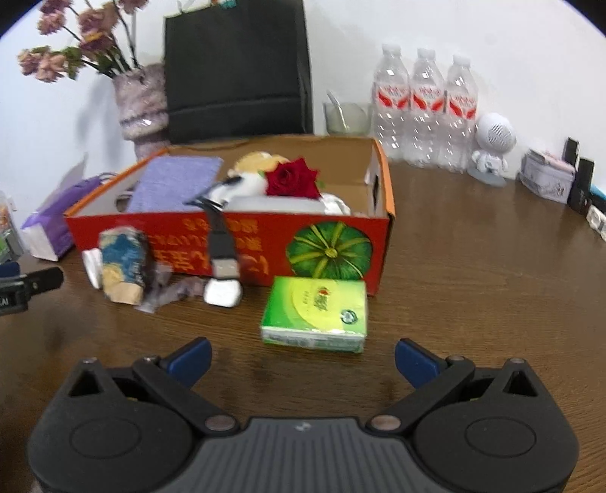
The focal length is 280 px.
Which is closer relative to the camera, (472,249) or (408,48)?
(472,249)

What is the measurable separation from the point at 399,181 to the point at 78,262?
0.480 m

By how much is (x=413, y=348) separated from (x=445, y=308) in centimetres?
11.0

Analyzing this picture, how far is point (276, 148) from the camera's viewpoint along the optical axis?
1.210 ft

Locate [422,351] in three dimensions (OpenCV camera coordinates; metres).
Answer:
(0.049, 0.032, 0.106)

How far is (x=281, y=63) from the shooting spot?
338 mm

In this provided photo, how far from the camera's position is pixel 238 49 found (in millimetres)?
337

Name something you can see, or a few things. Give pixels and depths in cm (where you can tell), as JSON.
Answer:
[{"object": "green tissue pack", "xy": [316, 313], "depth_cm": 18.0}, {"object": "dangling black cable", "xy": [220, 235]}, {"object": "brown wooden table", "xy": [474, 273], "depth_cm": 23.2}, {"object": "red cardboard box", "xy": [242, 243], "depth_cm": 20.1}]

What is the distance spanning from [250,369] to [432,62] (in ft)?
1.729

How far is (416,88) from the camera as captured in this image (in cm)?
37.2

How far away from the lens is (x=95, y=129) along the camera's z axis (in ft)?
1.873

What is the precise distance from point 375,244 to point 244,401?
130 mm

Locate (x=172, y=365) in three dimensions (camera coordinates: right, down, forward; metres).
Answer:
(-0.048, 0.033, 0.092)

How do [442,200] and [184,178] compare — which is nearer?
[184,178]

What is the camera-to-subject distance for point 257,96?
1.255ft

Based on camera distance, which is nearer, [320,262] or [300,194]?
[320,262]

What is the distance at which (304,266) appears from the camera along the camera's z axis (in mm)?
206

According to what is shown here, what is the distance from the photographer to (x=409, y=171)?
44.2 centimetres
